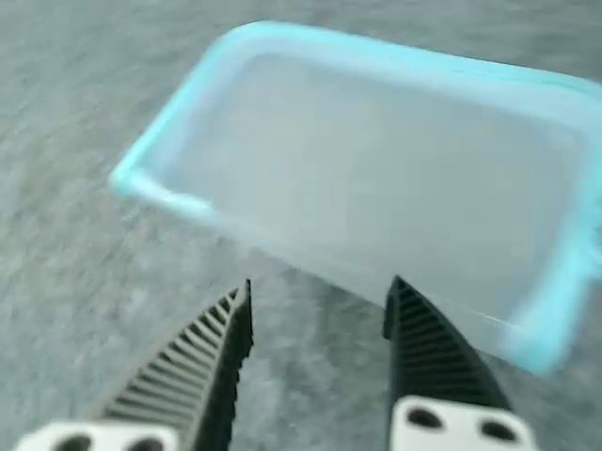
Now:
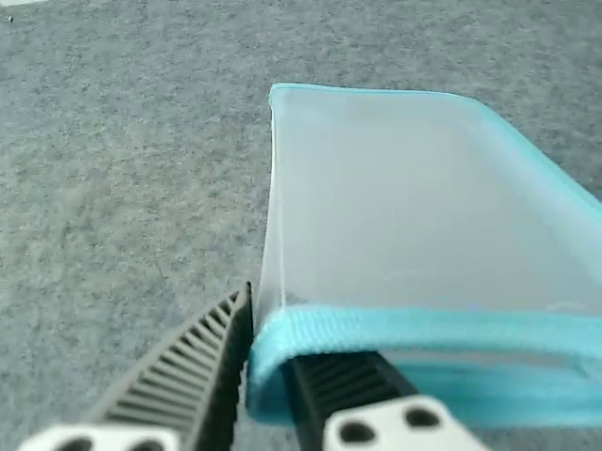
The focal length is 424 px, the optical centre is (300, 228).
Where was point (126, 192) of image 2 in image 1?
[66, 163]
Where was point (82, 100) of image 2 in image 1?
[0, 74]
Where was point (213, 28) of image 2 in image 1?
out of view
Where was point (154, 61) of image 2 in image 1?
[65, 14]
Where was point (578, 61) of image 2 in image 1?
out of view
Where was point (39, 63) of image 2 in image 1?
out of view
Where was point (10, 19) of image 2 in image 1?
out of view
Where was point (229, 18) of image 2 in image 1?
out of view
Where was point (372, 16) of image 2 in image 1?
out of view
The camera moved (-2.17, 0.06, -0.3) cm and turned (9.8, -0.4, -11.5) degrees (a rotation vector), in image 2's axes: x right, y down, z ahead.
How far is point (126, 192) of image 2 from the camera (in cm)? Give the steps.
Match in image 1: (66, 163)
Lens distortion: small
Without the rotation = (66, 163) rotated by (-9.8, 0.4, 11.5) degrees = (85, 192)
Parallax in x = 85 - 126 = -41 px
Pixels from centre = 85 - 300 = -215 px
Depth = (focal length * move right - pixels from centre * move ahead) / parallax = (424 * (-2.17) - (-215) * (-0.3)) / (-41) = (-920.08 - 64.5) / (-41) = -984.58 / (-41) = 24.0 cm
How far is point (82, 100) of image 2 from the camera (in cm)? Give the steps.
Match in image 1: (0, 74)
Lens distortion: small
Without the rotation = (0, 74) rotated by (-9.8, 0.4, 11.5) degrees = (48, 100)
Parallax in x = 48 - 82 = -34 px
Pixels from centre = 48 - 300 = -252 px
Depth = (focal length * move right - pixels from centre * move ahead) / parallax = (424 * (-2.17) - (-252) * (-0.3)) / (-34) = (-920.08 - 75.6) / (-34) = -995.68 / (-34) = 29.3 cm
